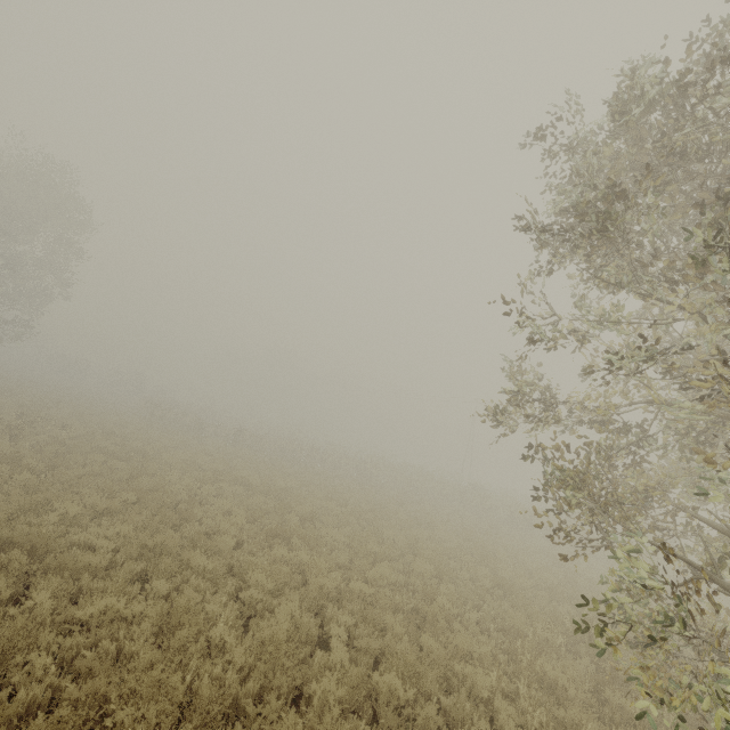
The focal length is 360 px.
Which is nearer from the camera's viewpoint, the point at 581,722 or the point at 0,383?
the point at 581,722

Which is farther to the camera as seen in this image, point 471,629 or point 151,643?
point 471,629

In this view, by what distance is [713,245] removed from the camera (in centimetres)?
343

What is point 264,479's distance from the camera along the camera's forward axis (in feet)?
59.6

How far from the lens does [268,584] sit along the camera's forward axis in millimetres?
7527

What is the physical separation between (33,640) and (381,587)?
7.22 m

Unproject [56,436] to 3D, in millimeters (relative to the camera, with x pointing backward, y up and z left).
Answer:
(-16172, -3159, 13670)

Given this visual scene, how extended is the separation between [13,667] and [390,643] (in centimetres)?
576

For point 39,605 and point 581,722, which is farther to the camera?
point 581,722

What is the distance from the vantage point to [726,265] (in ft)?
10.5

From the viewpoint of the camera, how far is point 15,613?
18.2 ft

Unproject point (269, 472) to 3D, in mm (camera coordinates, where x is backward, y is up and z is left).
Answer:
(-20781, -6137, 5423)

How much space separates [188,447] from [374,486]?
40.7 feet

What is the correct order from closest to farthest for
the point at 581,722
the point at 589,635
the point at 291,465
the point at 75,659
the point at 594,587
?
1. the point at 75,659
2. the point at 581,722
3. the point at 589,635
4. the point at 594,587
5. the point at 291,465

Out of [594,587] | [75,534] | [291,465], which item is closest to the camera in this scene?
[75,534]

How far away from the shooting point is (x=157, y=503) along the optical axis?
36.3 ft

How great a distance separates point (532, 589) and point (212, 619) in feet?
35.2

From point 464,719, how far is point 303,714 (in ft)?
7.80

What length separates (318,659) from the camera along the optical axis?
5.86 meters

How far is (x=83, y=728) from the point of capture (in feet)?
12.5

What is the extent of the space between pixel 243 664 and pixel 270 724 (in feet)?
3.89

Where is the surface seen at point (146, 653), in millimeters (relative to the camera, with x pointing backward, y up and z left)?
(-5168, -4078, 3093)

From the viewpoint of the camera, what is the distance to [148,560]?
7973mm
